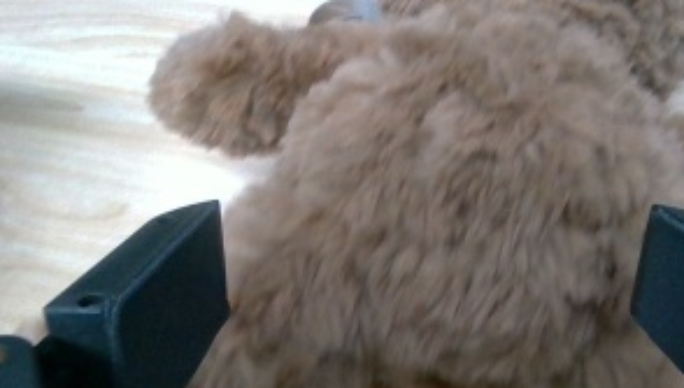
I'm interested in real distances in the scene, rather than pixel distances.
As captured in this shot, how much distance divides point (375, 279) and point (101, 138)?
0.819 ft

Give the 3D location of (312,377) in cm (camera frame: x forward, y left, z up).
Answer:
(11.1, 0.6, -4.1)

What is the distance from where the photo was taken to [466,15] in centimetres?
15.8

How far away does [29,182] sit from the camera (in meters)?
0.297

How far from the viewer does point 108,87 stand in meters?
0.334

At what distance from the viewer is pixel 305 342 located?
0.366ft

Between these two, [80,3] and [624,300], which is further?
[80,3]

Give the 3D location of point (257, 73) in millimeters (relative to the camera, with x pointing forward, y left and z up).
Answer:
(171, 28, 40)

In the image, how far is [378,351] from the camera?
0.372 ft

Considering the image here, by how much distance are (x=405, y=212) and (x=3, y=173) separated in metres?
0.282

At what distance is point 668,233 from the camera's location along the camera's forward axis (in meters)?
0.076

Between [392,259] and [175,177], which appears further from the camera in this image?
[175,177]

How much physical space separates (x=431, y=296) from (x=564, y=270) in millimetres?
30

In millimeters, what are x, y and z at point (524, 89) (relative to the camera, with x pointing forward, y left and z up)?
(127, -47, 27)

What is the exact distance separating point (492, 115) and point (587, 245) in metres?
0.039

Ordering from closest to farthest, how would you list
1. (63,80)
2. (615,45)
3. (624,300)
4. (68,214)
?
(624,300)
(615,45)
(68,214)
(63,80)

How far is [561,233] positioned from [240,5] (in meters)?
0.309

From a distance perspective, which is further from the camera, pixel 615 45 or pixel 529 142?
pixel 615 45

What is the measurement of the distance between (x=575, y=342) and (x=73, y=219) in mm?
256

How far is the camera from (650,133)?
4.91 inches

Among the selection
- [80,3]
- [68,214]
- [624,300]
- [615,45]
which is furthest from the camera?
[80,3]

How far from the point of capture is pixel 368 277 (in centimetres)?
11.4

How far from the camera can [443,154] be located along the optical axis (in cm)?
12.1
